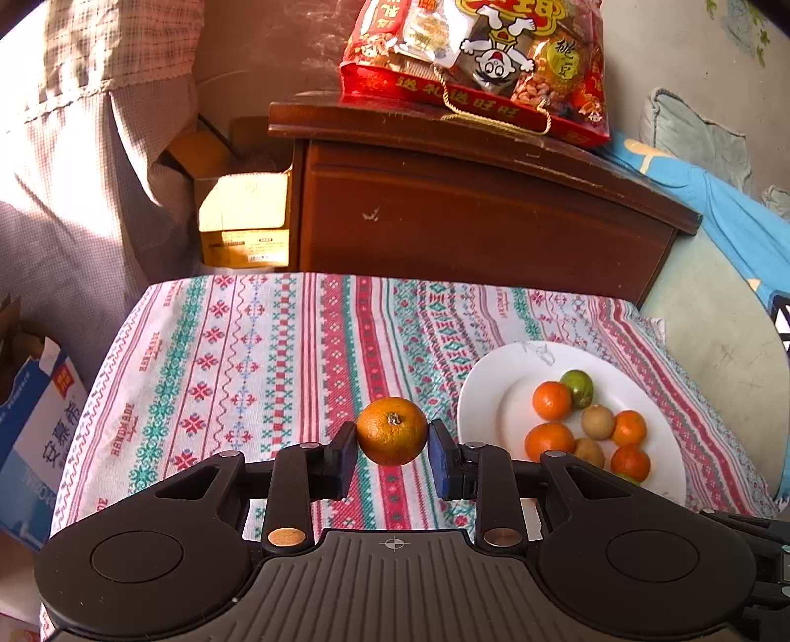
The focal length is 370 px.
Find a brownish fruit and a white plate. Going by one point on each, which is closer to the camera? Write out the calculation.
Brownish fruit: at (390, 428), depth ≈ 13.2 cm
White plate: at (497, 413), depth ≈ 25.1 cm
Comparison: 13.2 < 25.1
Answer: brownish fruit
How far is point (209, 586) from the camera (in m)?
0.044
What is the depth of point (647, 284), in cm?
40.7
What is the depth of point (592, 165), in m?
0.281
